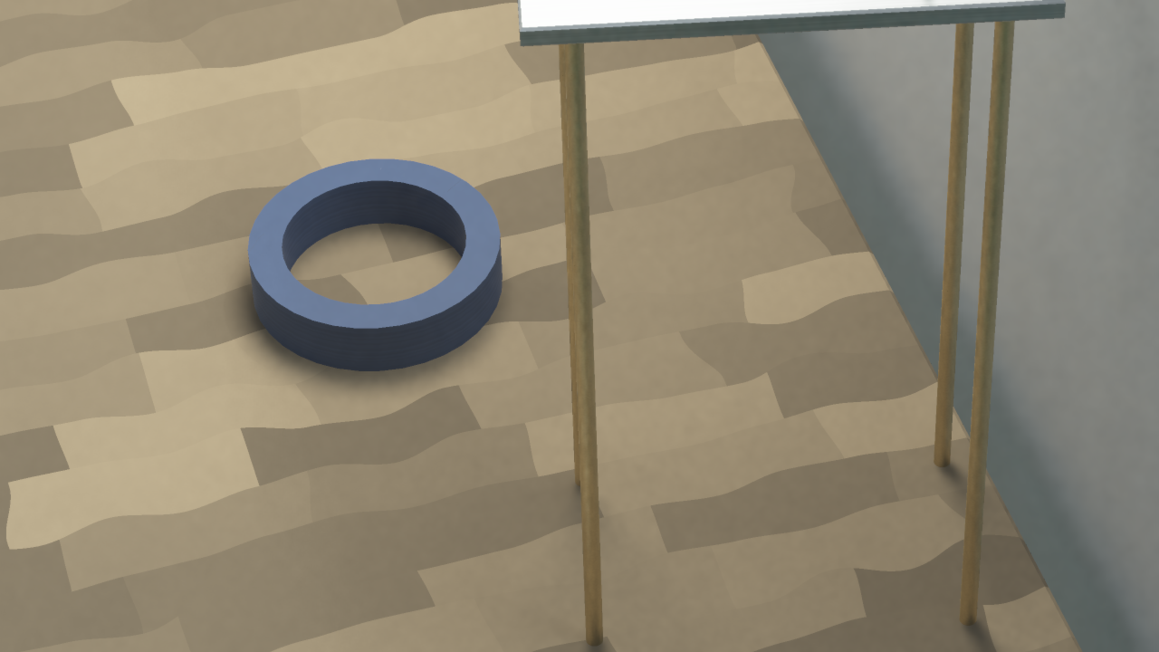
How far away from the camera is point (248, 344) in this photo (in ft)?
5.30

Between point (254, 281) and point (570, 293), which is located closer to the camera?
point (570, 293)

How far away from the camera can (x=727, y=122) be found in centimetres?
171.0

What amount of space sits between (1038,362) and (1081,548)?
74 mm

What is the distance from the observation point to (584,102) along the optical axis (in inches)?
51.53

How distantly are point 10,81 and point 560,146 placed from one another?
24.8 centimetres

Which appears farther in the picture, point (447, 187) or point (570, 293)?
point (447, 187)

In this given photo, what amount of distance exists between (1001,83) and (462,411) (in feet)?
1.15

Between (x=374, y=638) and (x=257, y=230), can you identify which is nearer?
(x=374, y=638)

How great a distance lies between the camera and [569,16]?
127.9 cm

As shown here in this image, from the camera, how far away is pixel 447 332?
1602 millimetres

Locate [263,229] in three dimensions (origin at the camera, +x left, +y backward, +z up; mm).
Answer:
(130, -1631, 40)

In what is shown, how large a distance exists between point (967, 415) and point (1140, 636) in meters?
0.19

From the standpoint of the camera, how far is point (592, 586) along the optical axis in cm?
146.8

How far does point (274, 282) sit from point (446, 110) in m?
0.15

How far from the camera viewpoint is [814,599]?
1505mm

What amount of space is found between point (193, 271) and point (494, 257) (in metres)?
0.13

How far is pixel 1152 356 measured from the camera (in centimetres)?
141.1

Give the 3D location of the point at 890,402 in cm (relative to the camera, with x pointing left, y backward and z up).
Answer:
(-12.5, -158.2, -3.1)

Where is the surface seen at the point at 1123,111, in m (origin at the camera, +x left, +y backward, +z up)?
(-0.191, -1.384, 0.075)

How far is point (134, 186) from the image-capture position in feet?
5.54
